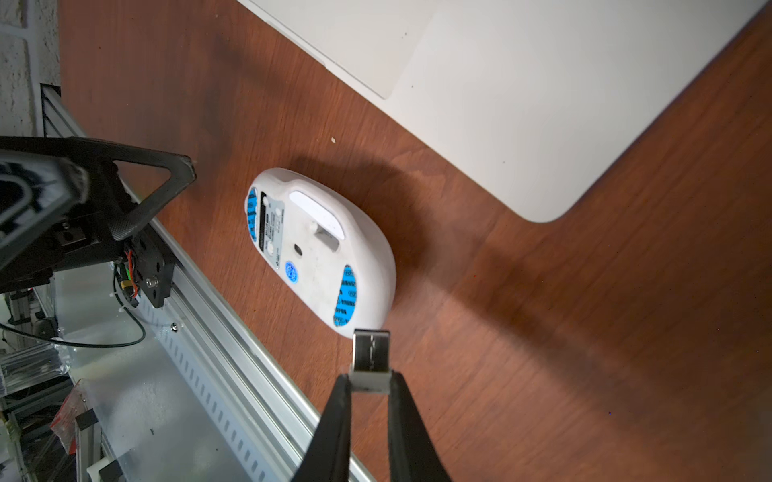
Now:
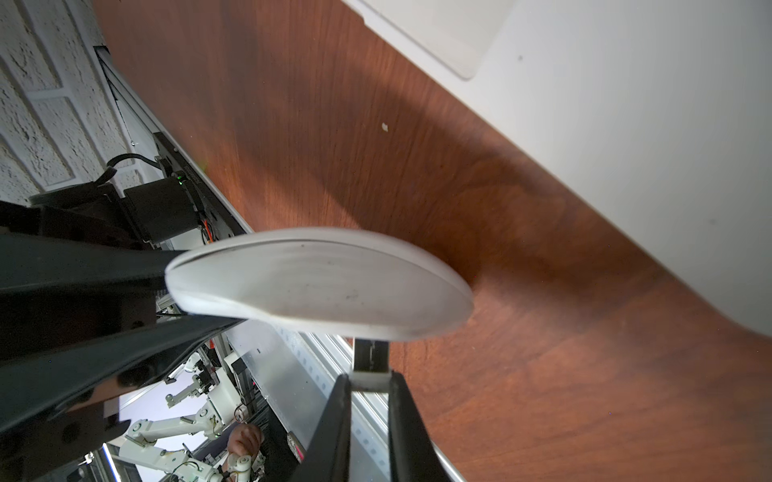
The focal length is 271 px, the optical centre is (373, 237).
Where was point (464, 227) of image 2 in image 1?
[387, 207]
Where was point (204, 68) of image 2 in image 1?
[177, 102]
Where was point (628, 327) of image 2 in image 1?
[490, 260]
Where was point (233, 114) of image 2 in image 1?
[198, 139]
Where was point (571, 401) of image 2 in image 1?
[468, 342]
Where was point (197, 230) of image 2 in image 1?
[111, 266]
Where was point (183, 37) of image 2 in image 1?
[164, 78]
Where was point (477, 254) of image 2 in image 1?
[396, 228]
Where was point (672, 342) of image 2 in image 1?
[512, 263]
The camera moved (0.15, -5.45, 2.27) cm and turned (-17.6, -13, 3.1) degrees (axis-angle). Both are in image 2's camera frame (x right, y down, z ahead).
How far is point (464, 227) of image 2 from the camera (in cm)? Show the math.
In image 1: (387, 207)
Lens distortion: small
With the camera's turn undone = (387, 207) rotated by (17.6, 13, -3.1) degrees = (451, 111)
Parallax in y = 111 - 227 = -116 px
Pixels from centre = 111 - 237 = -126 px
Depth = (focal length × move down - pixels from centre × move ahead) / parallax = (271 × (-5.45) - (-126) × 2.27) / (-116) = (-1476.95 - (-286.02)) / (-116) = -1190.93 / (-116) = 10.3 cm
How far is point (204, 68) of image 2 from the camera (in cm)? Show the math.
In image 1: (177, 102)
Lens distortion: small, but non-square pixels can throw off triangulation
Depth by eye ≈ 19.7 cm
